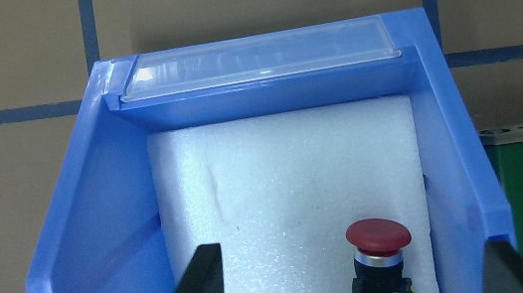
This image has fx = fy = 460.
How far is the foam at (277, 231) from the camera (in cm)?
30.1
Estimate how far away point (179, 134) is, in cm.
30.3
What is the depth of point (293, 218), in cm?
30.1
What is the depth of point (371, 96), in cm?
29.8
